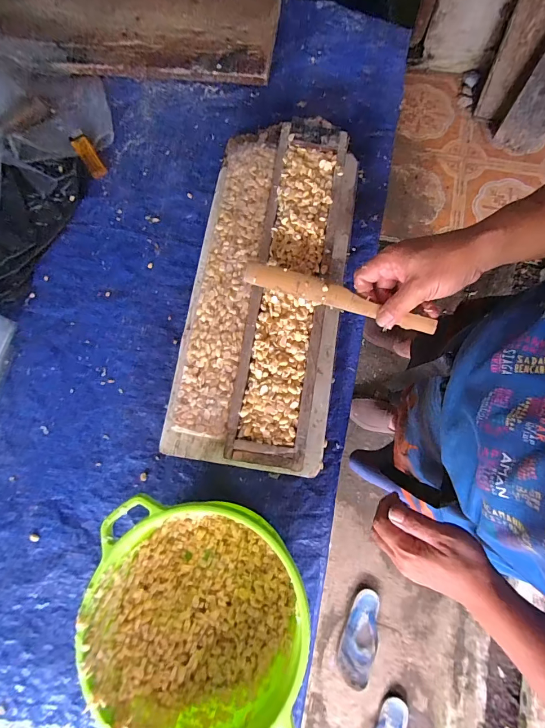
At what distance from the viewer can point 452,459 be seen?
0.350 meters

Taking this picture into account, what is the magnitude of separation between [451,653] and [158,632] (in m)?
1.205

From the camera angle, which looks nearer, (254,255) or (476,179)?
(254,255)

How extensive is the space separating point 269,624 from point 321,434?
0.204 meters

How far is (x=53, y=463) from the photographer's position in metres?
0.470

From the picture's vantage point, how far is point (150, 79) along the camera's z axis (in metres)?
0.517

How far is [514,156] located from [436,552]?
158.9cm

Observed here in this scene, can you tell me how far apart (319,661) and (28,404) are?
126.5cm

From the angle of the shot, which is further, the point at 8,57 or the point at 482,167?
the point at 482,167

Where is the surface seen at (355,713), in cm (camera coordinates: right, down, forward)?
(26.5, 107.5, 117.4)

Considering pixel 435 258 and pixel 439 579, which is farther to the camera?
pixel 439 579

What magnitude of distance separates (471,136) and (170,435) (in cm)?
163.3

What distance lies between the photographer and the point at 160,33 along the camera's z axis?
51.0 centimetres

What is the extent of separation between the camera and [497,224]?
0.301 metres

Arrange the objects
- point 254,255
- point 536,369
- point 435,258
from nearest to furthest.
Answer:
1. point 536,369
2. point 435,258
3. point 254,255

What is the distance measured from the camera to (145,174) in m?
0.511

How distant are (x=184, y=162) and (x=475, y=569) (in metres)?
0.622

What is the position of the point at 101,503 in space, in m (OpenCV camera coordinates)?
(-0.203, 0.164, 0.455)

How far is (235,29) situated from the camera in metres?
0.503

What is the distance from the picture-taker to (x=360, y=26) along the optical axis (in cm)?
50.0

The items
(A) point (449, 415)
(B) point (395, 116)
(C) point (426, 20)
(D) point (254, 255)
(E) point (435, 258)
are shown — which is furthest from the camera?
(C) point (426, 20)

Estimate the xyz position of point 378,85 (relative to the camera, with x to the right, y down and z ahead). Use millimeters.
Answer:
(161, -424, 484)

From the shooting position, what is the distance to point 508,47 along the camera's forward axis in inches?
41.68
